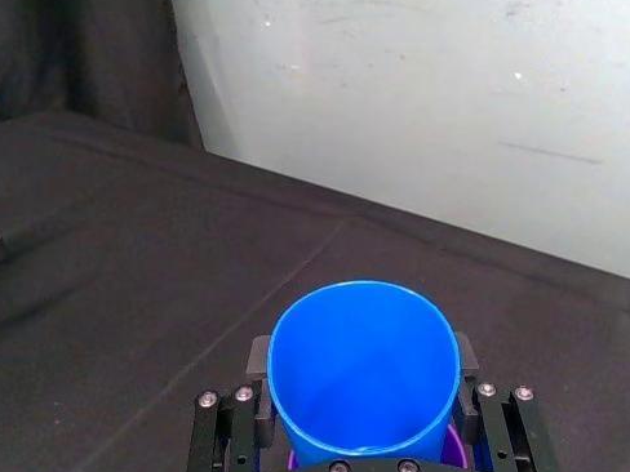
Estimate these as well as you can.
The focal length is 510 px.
Less than 17 inches from the camera: is that where the blue cup at x=362, y=374 is? True or false?
true
Pixel x=594, y=395 — depth (inches)? No need to be exact. Write numbers in words.
eleven inches
is pixel x=185, y=139 further away than 20 inches from cam
True or false?
true
Where along the depth axis is pixel x=527, y=270, counting from the camera (inches)? No need to be exact. Write numbers in words.
fifteen inches
Distance of pixel x=100, y=139 from the lens (inches)? No need to be exact. Write numbers in words.
twenty-six inches
Out of pixel x=542, y=83 and pixel x=84, y=246, which one is the farther away?
pixel x=542, y=83
I'd like to know the distance between pixel x=542, y=83 and the blue cup at x=362, y=374. Report lengths in inches. No need to be exact. Write numbers in words.
twenty inches
So how far away from us is pixel x=629, y=187 in this picture (inches)? No need to be exact. Write numbers in words.
twenty-three inches
